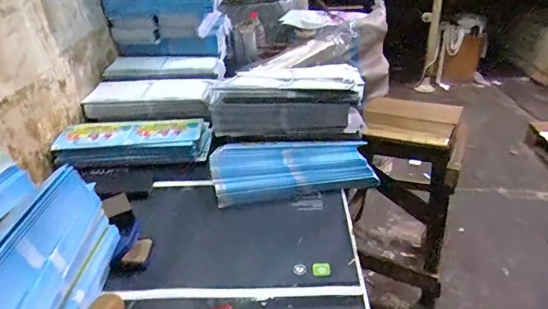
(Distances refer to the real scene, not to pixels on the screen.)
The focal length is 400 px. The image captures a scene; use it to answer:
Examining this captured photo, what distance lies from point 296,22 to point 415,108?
26.86 inches

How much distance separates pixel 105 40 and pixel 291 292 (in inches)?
39.00

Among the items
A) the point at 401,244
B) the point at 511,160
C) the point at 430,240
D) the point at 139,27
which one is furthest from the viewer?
the point at 511,160

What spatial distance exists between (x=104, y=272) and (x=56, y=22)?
0.65 metres

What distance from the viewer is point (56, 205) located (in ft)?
1.76

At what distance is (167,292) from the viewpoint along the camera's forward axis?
60.1 centimetres

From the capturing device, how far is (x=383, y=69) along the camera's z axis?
6.709 feet

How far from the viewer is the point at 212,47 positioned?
1.25 meters

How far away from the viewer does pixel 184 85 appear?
1.06 m

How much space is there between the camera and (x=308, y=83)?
38.24 inches

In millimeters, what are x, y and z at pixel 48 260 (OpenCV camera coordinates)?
(-281, 132, 499)

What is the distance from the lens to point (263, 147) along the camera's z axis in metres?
0.86

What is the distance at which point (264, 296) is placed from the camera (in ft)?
1.91

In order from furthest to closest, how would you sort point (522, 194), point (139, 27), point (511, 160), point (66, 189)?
point (511, 160), point (522, 194), point (139, 27), point (66, 189)

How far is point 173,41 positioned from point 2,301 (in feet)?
3.12

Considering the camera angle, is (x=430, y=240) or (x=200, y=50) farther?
(x=430, y=240)

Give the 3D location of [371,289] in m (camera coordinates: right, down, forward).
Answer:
(0.367, 0.508, 1.509)

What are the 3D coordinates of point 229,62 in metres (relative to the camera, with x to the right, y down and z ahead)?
(-0.166, -0.345, 1.500)

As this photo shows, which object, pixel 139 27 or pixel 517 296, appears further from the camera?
pixel 517 296

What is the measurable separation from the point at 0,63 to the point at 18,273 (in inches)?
18.99

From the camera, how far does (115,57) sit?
4.087 ft

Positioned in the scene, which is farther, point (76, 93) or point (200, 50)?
point (200, 50)

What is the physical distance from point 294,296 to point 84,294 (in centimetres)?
28.9
